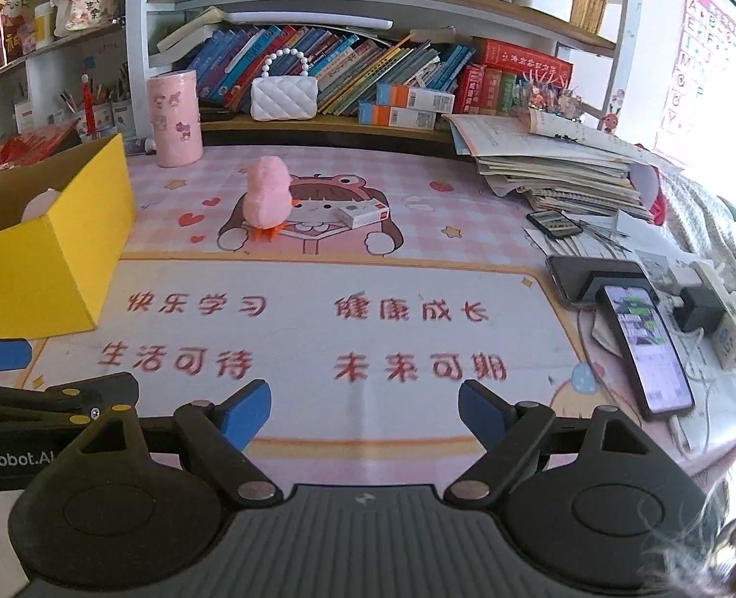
**Guess how far the surface at 391,232 is from the lens. Roughly is fine. Spell it out.**
Sixteen inches.

**The surface at 450,364 from the surface at 343,378, distance? Roughly is fine. Spell it out.**
Three inches.

**Compute the depth of the surface at 343,378 in camera coordinates. Roughly is fine. Spell it out.**
Ten inches.

**How far away does the surface at 289,85 sit from the point where this was shot? Roughly is fine. Spell it out.**
Twenty-three inches.

**From where this photo was taken, how far away is the surface at 78,280? Roughly is fine. Spell it out.**
Nine inches.

**Estimate depth: the surface at 482,355. Roughly is fine. Spell it out.**
Eleven inches.

**Looking at this photo, what's the depth of the surface at 450,364? Roughly is fine. Spell it out.**
Eleven inches.

**Estimate how far from the lens the surface at 289,133 is. Roughly is fine. Spell it out.**
Twenty-five inches.

